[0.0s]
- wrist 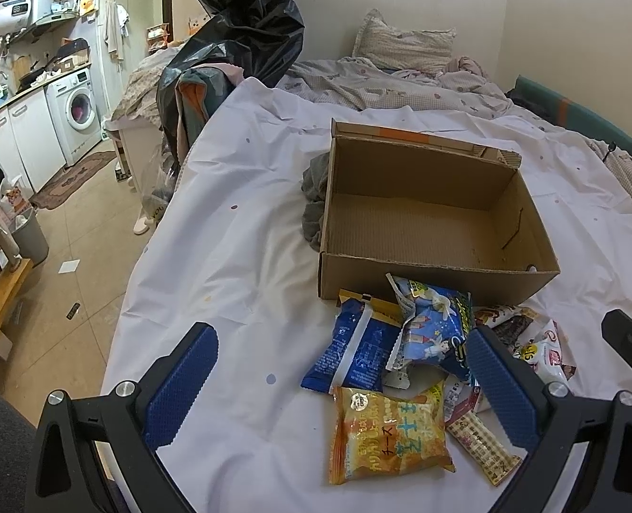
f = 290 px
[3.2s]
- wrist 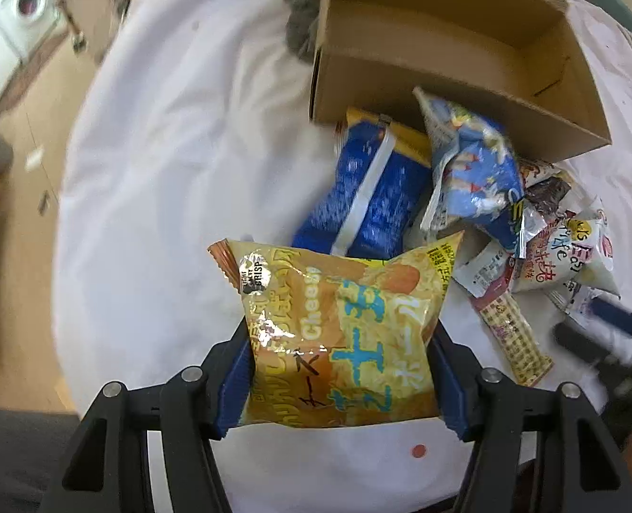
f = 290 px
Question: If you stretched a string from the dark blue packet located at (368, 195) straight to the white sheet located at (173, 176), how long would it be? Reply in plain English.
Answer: The vector from the dark blue packet located at (368, 195) to the white sheet located at (173, 176) has a length of 0.147 m.

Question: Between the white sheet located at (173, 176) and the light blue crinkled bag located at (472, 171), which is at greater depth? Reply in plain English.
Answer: As for the white sheet located at (173, 176) and the light blue crinkled bag located at (472, 171), the farther away is the white sheet.

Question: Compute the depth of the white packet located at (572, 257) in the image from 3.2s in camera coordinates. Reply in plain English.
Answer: The estimated depth of the white packet located at (572, 257) in the image from 3.2s from the camera is 0.154 m.

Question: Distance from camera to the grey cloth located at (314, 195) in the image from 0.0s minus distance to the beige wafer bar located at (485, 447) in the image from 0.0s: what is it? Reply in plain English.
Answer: The distance from the camera to the grey cloth located at (314, 195) in the image from 0.0s minus the distance to the beige wafer bar located at (485, 447) in the image from 0.0s comes out to 0.264 m.

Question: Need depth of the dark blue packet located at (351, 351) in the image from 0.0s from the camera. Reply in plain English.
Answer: The camera sees the dark blue packet located at (351, 351) in the image from 0.0s at a depth of 0.257 m.

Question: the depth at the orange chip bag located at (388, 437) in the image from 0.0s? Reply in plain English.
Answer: The orange chip bag located at (388, 437) in the image from 0.0s has a depth from the camera of 0.194 m.

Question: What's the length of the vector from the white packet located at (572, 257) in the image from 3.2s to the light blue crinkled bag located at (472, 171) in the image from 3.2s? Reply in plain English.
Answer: The distance of the white packet located at (572, 257) in the image from 3.2s from the light blue crinkled bag located at (472, 171) in the image from 3.2s is about 0.108 m.

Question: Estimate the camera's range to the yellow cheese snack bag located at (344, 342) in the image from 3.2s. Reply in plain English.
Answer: Seen from the camera, the yellow cheese snack bag located at (344, 342) in the image from 3.2s lies at a depth of 0.083 m.

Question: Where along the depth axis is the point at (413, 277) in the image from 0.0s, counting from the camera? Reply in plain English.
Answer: The point at (413, 277) in the image from 0.0s is at a depth of 0.270 m.

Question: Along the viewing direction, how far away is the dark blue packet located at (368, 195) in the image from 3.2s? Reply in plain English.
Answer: The range from the camera to the dark blue packet located at (368, 195) in the image from 3.2s is 0.179 m.

